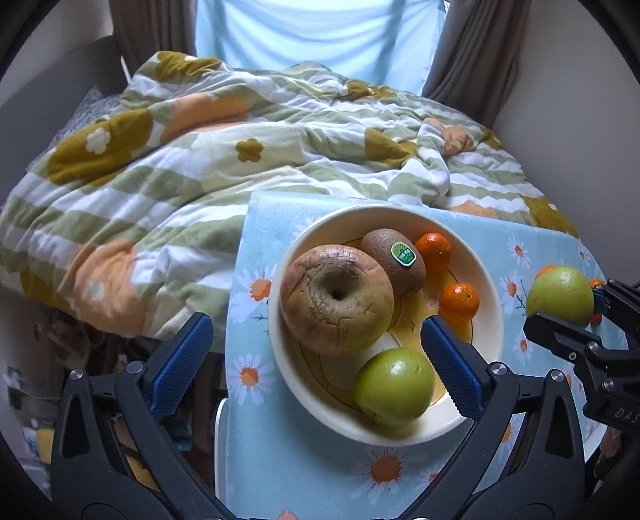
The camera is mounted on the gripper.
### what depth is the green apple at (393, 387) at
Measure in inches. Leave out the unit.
4.5

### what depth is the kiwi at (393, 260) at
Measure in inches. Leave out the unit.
7.0

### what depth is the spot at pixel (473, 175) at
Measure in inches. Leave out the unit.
26.6

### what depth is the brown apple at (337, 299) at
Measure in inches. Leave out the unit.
5.3

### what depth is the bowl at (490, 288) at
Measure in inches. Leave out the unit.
7.2

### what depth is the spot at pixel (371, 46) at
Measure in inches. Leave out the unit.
38.5

